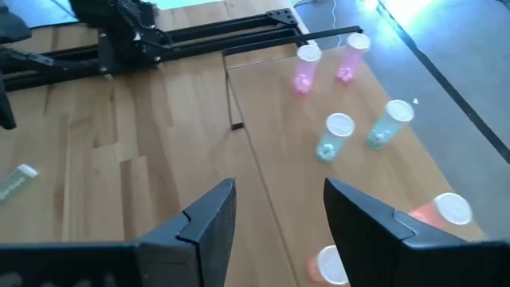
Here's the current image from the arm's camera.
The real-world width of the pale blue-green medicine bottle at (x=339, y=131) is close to 2.2 cm.
